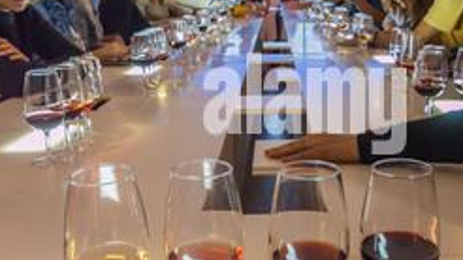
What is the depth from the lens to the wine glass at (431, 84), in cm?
183.5
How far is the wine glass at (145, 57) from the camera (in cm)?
240.2
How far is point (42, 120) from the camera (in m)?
1.37
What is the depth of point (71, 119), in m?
1.46
